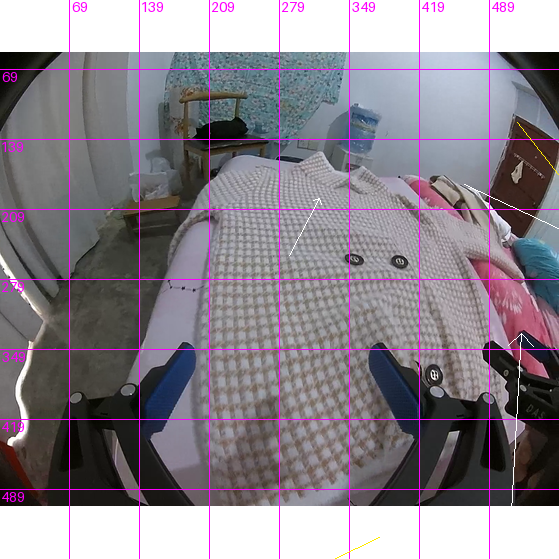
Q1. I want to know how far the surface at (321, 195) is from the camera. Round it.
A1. 0.39 m

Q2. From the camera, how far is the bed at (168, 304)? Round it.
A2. 0.21 m

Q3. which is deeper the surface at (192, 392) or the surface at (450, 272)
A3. the surface at (450, 272)

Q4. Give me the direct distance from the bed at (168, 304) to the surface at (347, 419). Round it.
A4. 0.21 m

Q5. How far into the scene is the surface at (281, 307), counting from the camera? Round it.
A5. 0.21 m

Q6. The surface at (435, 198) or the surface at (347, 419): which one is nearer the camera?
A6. the surface at (347, 419)

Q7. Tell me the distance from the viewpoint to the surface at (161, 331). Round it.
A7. 0.19 m

